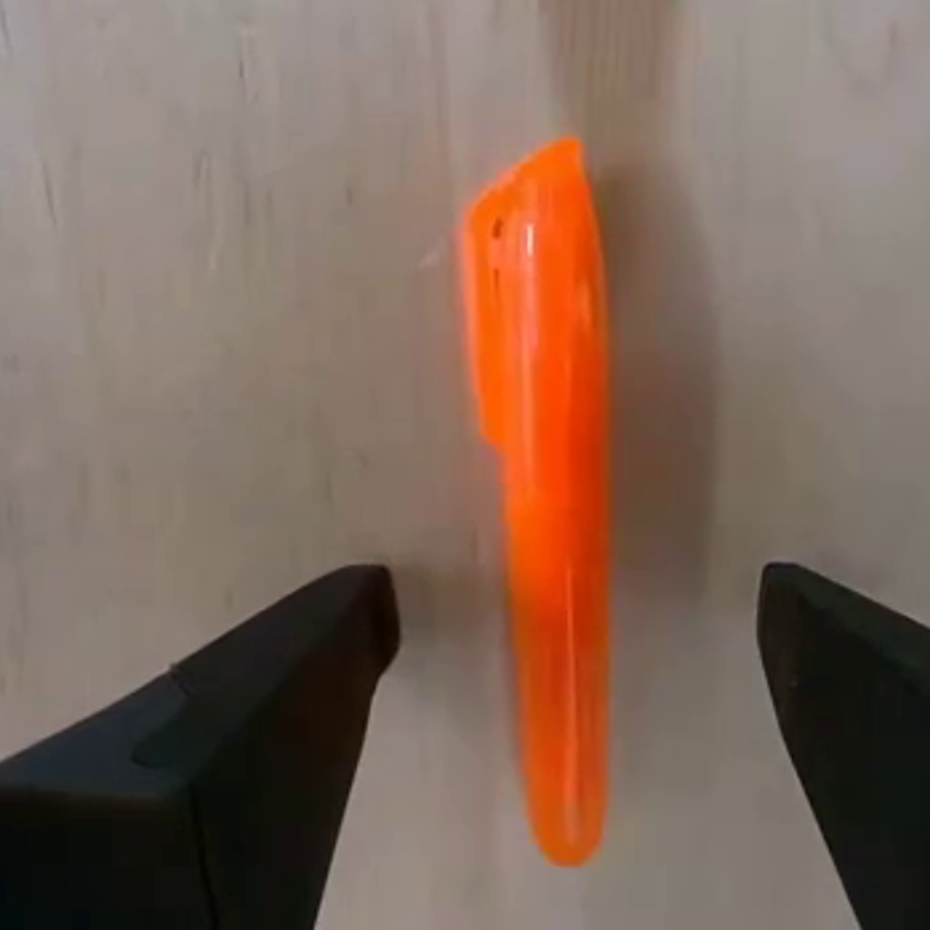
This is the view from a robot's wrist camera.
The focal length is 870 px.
To point my fingers straight at the orange marker at <544, 478>, up or down in my image?
=> Up.
